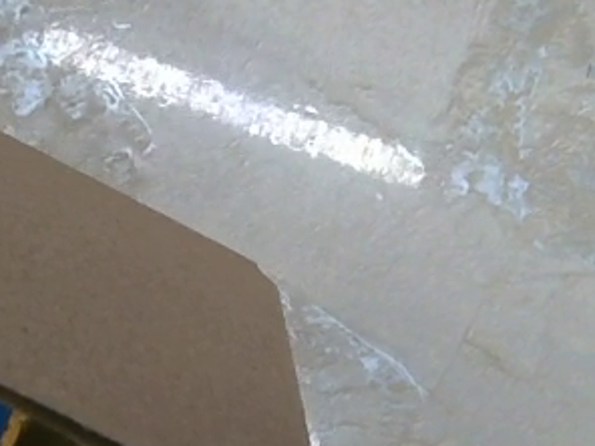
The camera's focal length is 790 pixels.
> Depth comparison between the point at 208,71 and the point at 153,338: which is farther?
The point at 208,71.
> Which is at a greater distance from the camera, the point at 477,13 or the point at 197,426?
The point at 477,13.
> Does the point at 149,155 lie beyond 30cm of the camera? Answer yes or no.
No.
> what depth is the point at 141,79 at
22.4cm.
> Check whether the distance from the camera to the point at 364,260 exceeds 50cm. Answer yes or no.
No.
